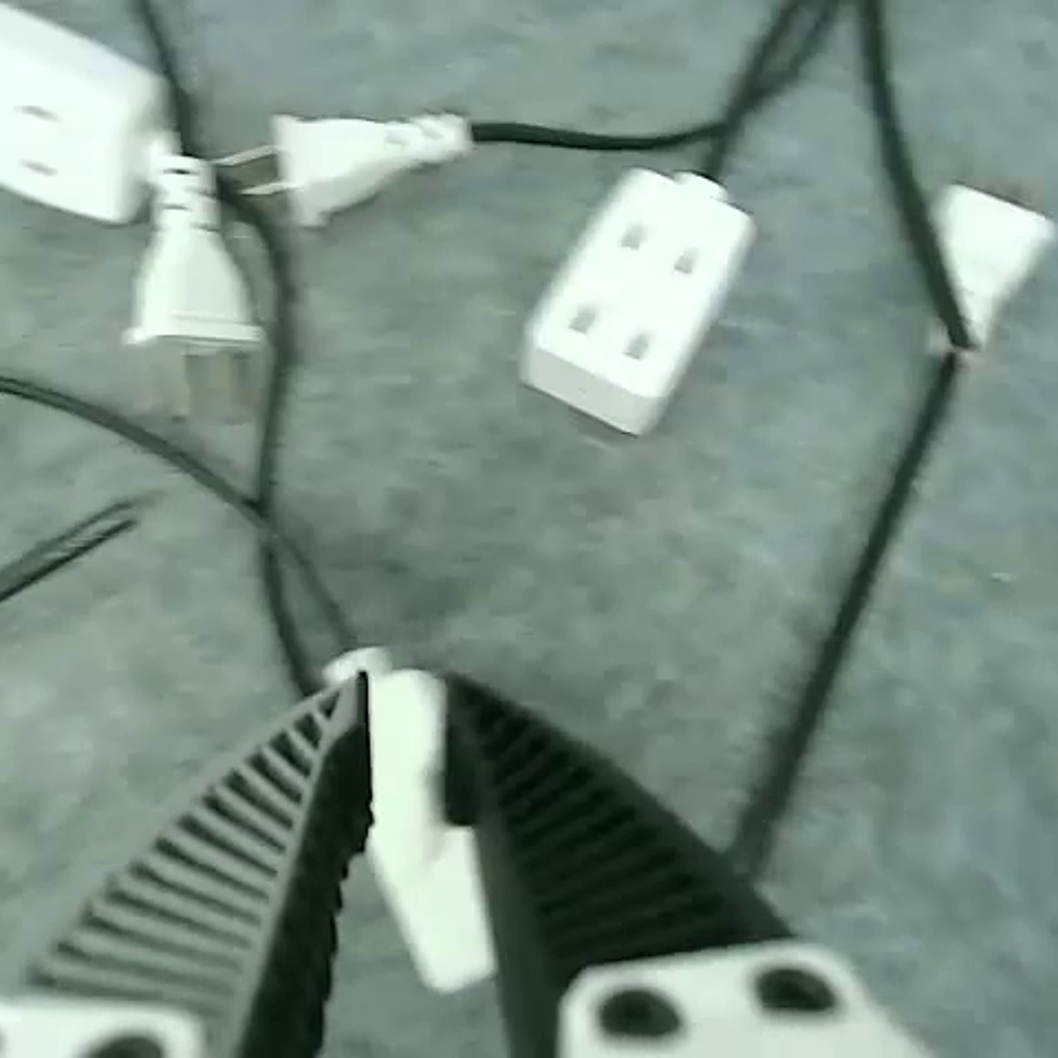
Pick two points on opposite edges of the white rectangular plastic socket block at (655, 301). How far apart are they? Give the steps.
Physical size ≈ 3.0 cm
Edge pixels: (572, 257), (706, 329)
Size in pixels = √((706 - 572)² + (329 - 257)²) = 152 px
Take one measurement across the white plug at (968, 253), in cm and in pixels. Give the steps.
Physical size ≈ 2.0 cm
Edge pixels: (939, 234), (1018, 287)
Size in pixels = √((1018 - 939)² + (287 - 234)²) = 95 px
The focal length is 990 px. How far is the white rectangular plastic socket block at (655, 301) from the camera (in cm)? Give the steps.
Distance from the camera = focal length × physical size / size in pixels = 990 × 3.0 / 152 = 19.5 cm
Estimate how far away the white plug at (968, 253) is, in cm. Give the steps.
Distance from the camera = focal length × physical size / size in pixels = 990 × 2.0 / 95 = 20.8 cm
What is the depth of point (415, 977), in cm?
17.8
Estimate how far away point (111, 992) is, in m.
0.077
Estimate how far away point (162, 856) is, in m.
0.092
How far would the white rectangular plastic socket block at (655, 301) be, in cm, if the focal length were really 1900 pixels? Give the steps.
Distance from the camera = focal length × physical size / size in pixels = 1900 × 3.0 / 152 = 37.5 cm
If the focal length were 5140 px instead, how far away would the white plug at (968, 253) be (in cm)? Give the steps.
Distance from the camera = focal length × physical size / size in pixels = 5140 × 2.0 / 95 = 108.2 cm
